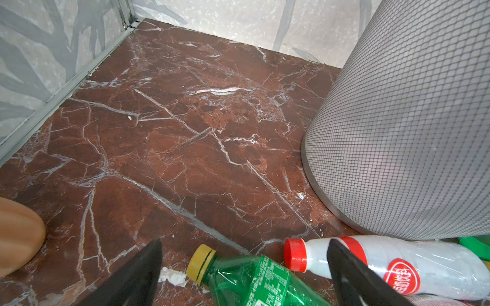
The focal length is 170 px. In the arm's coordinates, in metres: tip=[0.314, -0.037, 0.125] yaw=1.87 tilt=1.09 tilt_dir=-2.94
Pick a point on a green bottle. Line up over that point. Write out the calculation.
Green bottle: pixel (255, 281)
Spot straight below the gripper: (225, 264)
Error right in the image ≈ 0.027 m
Error up in the image ≈ -0.012 m
Image right, in the arm's axes = (cos(yaw), sin(yaw)) = (cos(1.87), sin(1.87)) = (-0.295, 0.956)
Image up, in the arm's axes = (-sin(yaw), cos(yaw)) = (-0.956, -0.295)
Move = error right * image right + error up * image up = 0.027 * (-0.295, 0.956) + (-0.012) * (-0.956, -0.295) = (0.004, 0.029) m
Target = tip + move = (0.314, -0.037) + (0.004, 0.029) = (0.318, -0.008) m
Distance to move = sqrt(0.004^2 + 0.029^2) = 0.029 m
Lined up already (within 0.02 m)? 0.029 >= 0.02, so no
